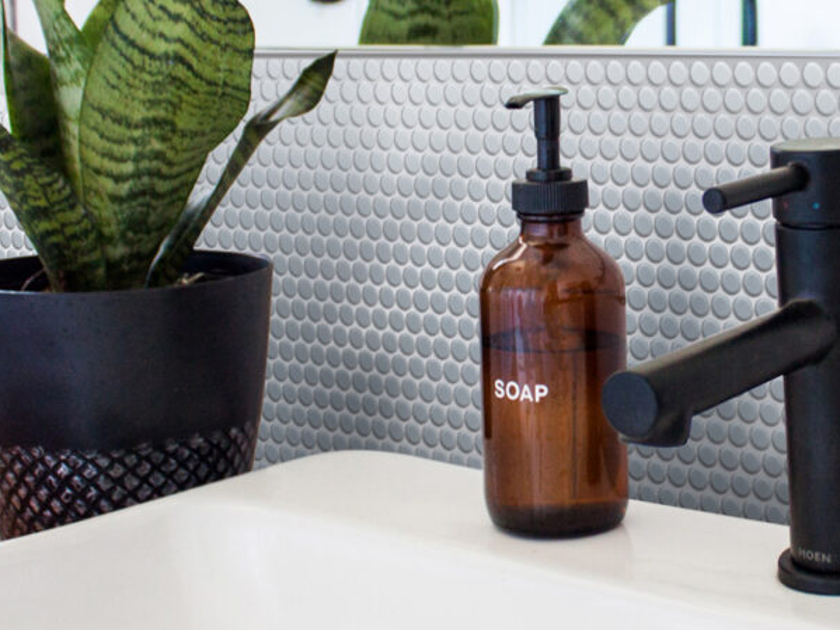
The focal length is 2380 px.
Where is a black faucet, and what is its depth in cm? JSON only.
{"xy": [809, 365], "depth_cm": 92.5}
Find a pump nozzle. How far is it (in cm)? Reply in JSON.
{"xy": [547, 166], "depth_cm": 100.6}
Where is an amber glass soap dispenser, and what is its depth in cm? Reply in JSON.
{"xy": [553, 354], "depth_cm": 100.4}
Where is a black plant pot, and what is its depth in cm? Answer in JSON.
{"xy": [108, 385], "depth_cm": 107.2}
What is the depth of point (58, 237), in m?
1.101
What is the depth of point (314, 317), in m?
1.243
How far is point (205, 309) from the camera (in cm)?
109.1
